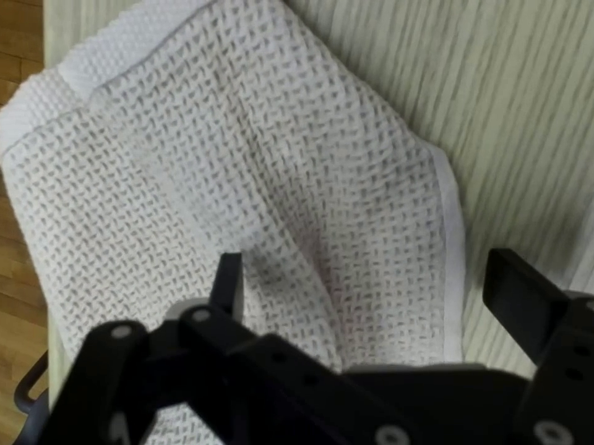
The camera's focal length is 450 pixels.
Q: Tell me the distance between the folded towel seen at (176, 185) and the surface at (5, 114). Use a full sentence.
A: The estimated distance from the surface at (5, 114) to the folded towel seen at (176, 185) is 0.075 meters.
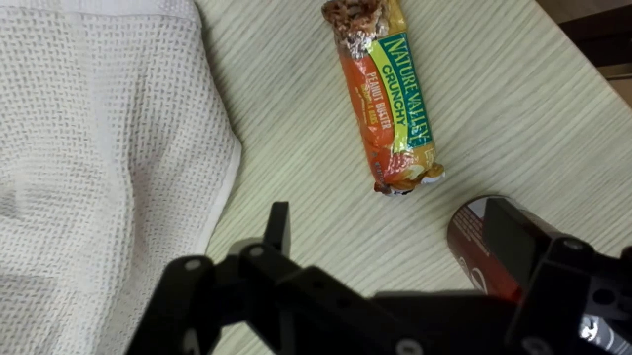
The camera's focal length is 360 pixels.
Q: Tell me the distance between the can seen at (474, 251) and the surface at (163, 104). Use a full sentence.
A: The estimated distance from the surface at (163, 104) to the can seen at (474, 251) is 0.207 meters.
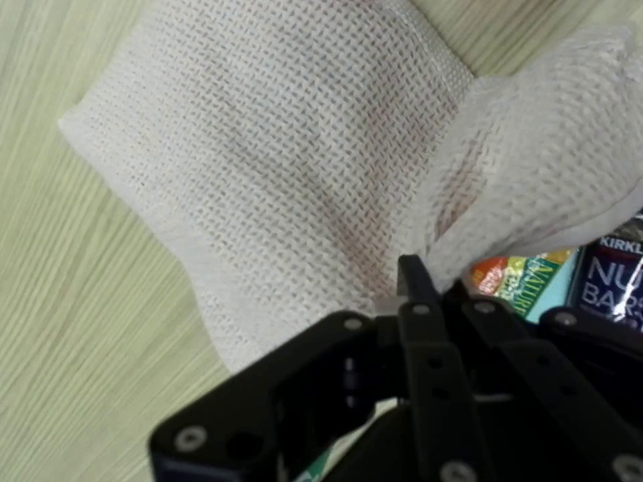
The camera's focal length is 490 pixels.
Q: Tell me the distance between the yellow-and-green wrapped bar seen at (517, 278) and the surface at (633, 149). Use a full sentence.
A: The estimated distance from the surface at (633, 149) to the yellow-and-green wrapped bar seen at (517, 278) is 0.101 meters.
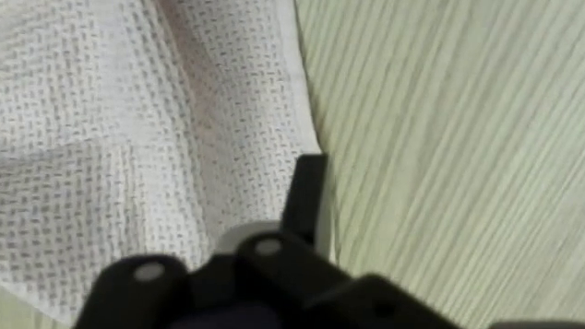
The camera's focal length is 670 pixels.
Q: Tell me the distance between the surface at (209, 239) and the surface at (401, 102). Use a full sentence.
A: The estimated distance from the surface at (401, 102) to the surface at (209, 239) is 0.102 meters.
